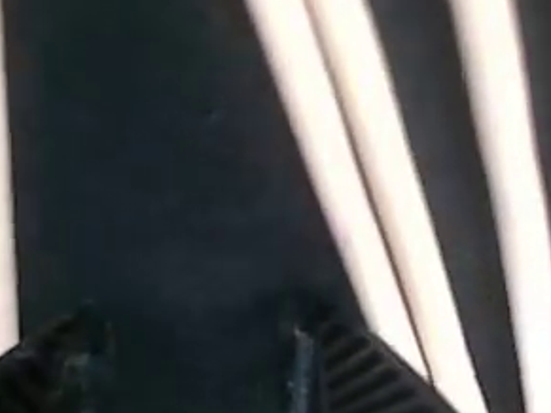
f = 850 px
How far does the surface at (262,76) lie from the point of view of this shot? Round it.
11 cm

So how far is the surface at (254,72) from the surface at (506,196)? Round it.
4 cm

So how far away from us is the surface at (442,53) in this picture? Round it.
10 cm

